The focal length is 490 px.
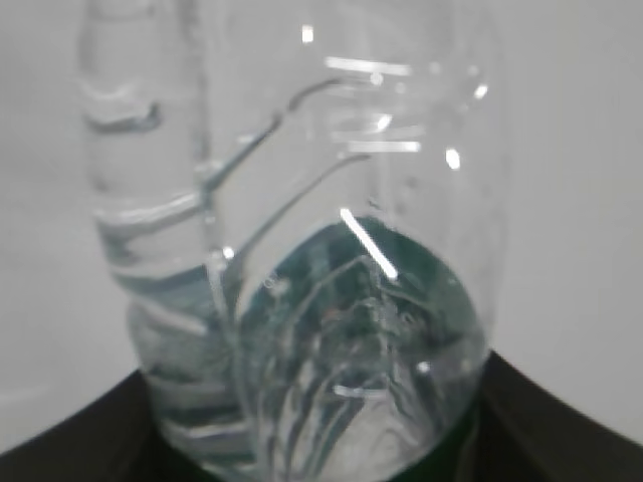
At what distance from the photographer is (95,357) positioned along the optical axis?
0.753 ft

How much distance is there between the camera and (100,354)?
0.232 metres

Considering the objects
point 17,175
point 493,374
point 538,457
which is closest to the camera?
point 538,457

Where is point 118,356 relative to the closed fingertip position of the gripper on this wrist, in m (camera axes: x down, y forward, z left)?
(0.040, 0.122, 0.100)

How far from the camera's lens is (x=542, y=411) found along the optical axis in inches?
2.97

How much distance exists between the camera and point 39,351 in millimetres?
201

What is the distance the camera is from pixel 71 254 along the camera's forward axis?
0.218m

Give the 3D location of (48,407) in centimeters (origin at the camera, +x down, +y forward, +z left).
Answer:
(7.6, 20.6, 11.4)

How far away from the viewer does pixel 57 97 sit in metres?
0.209

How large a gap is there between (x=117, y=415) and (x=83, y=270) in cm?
16.9

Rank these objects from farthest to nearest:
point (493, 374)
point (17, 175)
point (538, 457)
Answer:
1. point (17, 175)
2. point (493, 374)
3. point (538, 457)

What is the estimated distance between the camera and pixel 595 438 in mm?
68

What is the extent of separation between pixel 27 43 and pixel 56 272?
9.2 cm

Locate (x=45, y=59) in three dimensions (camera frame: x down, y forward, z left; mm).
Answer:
(-66, 202, 113)

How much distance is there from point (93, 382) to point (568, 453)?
219mm

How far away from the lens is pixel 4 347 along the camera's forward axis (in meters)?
0.187

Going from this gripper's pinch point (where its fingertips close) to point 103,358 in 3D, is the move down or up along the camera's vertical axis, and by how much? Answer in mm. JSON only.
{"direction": "down", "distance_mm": 39}

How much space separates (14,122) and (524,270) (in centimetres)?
28.4

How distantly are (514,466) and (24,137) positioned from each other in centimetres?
20.2

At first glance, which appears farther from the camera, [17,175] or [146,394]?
[17,175]

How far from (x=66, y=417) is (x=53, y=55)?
0.153m

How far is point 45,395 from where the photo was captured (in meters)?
0.205

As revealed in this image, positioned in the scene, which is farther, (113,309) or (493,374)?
(113,309)

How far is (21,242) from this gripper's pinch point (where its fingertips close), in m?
0.139

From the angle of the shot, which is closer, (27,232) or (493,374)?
(493,374)

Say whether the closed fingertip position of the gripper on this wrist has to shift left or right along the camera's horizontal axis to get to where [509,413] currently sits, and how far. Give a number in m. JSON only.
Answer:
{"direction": "right", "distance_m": 0.029}

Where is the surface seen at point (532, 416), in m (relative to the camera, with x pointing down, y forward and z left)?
(0.029, 0.074, -0.031)
